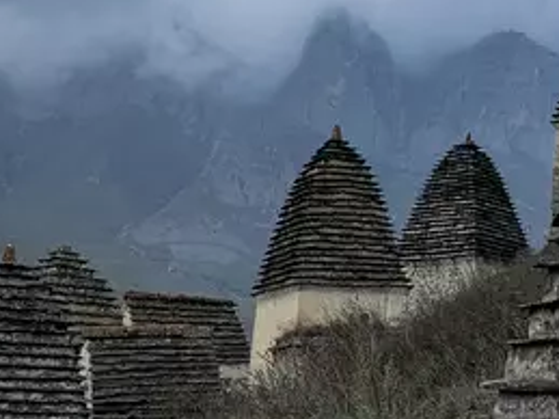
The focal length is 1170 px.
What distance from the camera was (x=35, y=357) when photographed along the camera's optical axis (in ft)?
54.7

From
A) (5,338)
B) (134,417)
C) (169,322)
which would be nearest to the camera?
(5,338)

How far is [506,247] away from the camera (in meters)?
28.7

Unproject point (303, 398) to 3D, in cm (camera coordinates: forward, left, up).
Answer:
(1261, -26, -203)

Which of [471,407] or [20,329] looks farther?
[20,329]

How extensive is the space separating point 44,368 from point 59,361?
237 millimetres

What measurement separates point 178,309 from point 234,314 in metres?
2.71

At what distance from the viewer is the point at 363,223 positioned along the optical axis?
23954 millimetres

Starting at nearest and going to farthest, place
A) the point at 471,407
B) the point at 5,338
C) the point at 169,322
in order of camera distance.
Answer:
1. the point at 471,407
2. the point at 5,338
3. the point at 169,322

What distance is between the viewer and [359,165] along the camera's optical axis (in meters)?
25.1

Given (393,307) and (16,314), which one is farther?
(393,307)

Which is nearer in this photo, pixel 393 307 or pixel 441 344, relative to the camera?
pixel 441 344

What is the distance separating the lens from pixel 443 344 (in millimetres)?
17602

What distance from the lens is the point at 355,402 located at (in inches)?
416

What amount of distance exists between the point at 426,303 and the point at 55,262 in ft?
27.2

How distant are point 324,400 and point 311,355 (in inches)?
265

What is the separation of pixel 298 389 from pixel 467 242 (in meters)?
15.7

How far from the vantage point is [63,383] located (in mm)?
16505

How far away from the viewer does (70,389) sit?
16459 millimetres

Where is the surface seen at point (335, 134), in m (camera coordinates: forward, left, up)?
(25.30, -1.22, 1.62)

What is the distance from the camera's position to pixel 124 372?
23.1 metres

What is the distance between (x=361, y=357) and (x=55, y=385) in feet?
17.3

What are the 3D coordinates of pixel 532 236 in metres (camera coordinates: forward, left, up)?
(34.52, -7.51, -0.80)
